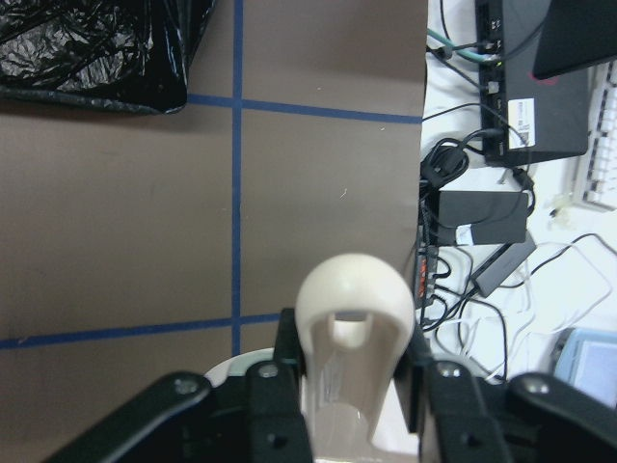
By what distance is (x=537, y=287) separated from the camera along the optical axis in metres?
0.72

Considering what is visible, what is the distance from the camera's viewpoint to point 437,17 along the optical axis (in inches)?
25.13

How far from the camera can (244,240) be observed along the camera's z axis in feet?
1.63

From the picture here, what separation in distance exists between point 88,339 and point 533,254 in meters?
0.64

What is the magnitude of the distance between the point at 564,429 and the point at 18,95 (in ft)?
1.51

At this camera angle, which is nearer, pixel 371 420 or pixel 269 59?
pixel 371 420

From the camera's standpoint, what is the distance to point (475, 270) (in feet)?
2.20

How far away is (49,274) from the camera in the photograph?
0.42 meters

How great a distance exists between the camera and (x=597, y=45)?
516 mm

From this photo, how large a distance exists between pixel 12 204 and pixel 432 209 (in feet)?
1.60

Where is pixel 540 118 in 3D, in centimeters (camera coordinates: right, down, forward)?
(33.7, -16.6, 66.0)

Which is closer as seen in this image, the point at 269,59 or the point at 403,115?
the point at 269,59

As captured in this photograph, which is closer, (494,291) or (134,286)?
(134,286)

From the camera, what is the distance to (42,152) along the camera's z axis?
414 mm

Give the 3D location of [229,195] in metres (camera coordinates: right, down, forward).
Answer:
(-0.090, -0.038, 0.486)

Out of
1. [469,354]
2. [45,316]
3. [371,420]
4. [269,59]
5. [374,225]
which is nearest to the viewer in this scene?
[371,420]

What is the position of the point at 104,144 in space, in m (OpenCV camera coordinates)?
(-0.203, -0.084, 0.434)

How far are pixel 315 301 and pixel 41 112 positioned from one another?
40.4 centimetres

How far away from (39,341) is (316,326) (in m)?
0.40

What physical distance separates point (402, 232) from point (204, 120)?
0.28m

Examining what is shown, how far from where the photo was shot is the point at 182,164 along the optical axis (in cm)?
46.5

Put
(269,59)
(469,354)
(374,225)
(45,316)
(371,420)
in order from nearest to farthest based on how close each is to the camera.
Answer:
(371,420), (45,316), (269,59), (374,225), (469,354)

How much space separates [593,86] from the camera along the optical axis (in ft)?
2.38
